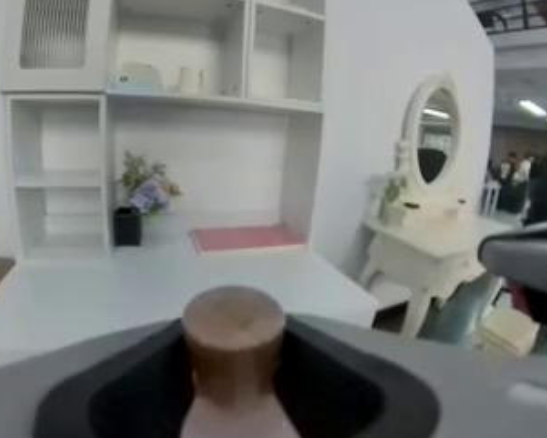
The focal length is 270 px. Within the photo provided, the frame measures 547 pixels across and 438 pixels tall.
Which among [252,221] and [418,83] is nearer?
[252,221]

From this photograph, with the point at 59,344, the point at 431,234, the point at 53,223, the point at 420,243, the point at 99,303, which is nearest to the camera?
the point at 59,344

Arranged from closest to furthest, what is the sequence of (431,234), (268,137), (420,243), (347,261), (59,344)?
(59,344), (268,137), (420,243), (431,234), (347,261)

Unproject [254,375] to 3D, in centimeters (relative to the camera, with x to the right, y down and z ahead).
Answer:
(-0.5, 5.8, 9.7)

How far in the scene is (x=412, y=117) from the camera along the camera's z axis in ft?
4.473

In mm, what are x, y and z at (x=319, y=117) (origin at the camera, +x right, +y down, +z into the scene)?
(167, -343, 911)

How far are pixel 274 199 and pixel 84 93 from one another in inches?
32.67

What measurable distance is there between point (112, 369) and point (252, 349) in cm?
4.4

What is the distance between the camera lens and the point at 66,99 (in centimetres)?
54.6

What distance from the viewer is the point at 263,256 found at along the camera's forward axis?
0.940 meters

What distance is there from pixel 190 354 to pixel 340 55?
129.8 cm

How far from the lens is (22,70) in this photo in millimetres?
443

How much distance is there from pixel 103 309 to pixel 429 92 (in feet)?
5.711

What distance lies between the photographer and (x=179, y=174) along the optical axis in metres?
0.964

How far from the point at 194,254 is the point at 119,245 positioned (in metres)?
0.261

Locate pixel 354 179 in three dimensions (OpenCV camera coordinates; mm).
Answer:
(402, -187, 1352)

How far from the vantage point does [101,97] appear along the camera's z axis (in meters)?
0.575

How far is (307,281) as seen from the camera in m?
0.821

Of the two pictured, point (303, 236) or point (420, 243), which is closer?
point (303, 236)

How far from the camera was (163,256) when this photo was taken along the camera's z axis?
0.828 meters

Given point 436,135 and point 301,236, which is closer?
point 301,236

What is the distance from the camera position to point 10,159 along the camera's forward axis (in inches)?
20.02

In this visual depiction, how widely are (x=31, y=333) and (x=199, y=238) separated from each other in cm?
62.7
